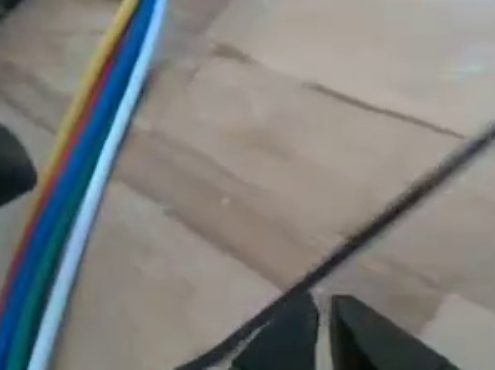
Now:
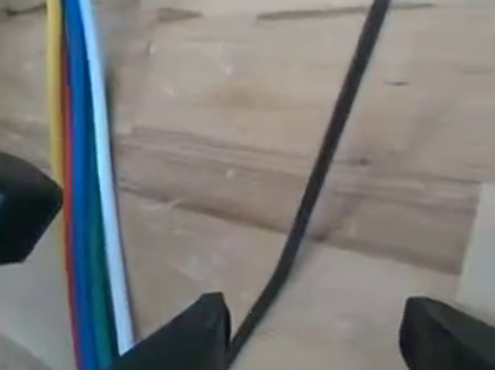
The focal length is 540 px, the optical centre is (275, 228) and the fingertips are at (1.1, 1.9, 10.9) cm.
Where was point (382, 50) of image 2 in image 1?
[410, 156]
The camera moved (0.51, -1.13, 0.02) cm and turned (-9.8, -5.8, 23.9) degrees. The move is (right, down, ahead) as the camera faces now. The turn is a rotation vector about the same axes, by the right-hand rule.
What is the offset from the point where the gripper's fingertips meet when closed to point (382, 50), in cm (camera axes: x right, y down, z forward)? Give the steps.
In image 1: (410, 156)
Lens distortion: small
Corrected for the turn = (410, 156) rotated by (9.8, 5.8, -23.9) degrees = (412, -7)
Disparity in y = -7 - 50 = -57 px
Pixels from centre = -7 - 228 = -235 px
Depth = (focal length * move down - pixels from centre * move ahead) / disparity = (540 * (-1.13) - (-235) * 0.02) / (-57) = (-610.2 - (-4.7)) / (-57) = -605.5 / (-57) = 10.6 cm
Right of the camera = (x - centre x) * depth / focal length = (382 - 275) * 10.6 / 540 = 2.1 cm
Down from the camera = (y - centre y) * depth / focal length = (50 - 228) * 10.6 / 540 = -3.5 cm
From the fingertips = (right, down, depth) - fingertips = (2.1, -3.5, 10.6) - (1.1, 1.9, 10.9) = (1.0, -5.4, -0.3) cm
If I closed now, would that point be between the fingertips? no
